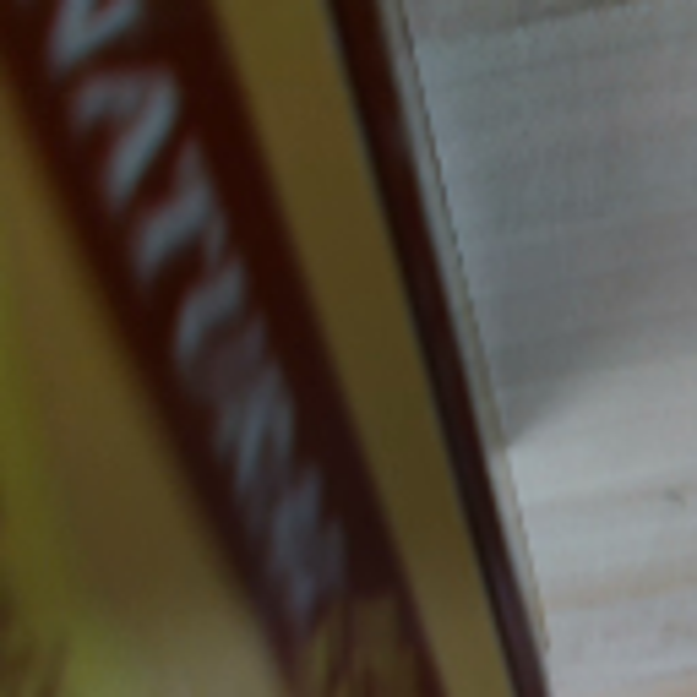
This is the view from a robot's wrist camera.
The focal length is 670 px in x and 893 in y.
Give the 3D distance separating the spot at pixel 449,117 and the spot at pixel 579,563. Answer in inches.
4.7 inches.
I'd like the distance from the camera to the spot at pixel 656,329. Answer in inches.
6.9 inches.
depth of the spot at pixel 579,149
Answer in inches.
6.1 inches.
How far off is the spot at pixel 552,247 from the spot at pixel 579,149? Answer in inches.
0.7 inches.
